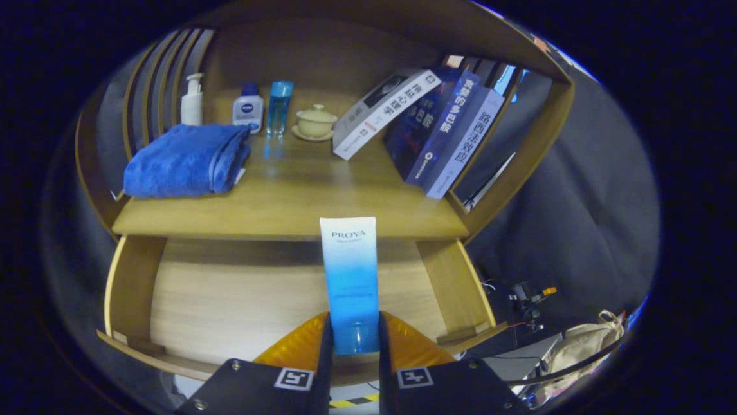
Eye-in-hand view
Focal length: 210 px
1. Jaw opening for the tube at (350,282) (cm)?
approx. 3.5 cm
2. I want to know how far the tube at (350,282) is from the camera. (in cm)
approx. 14.0 cm
3. Please estimate how far the tube at (350,282) lies from the open drawer at (211,298). (in cm)
approx. 24.6 cm
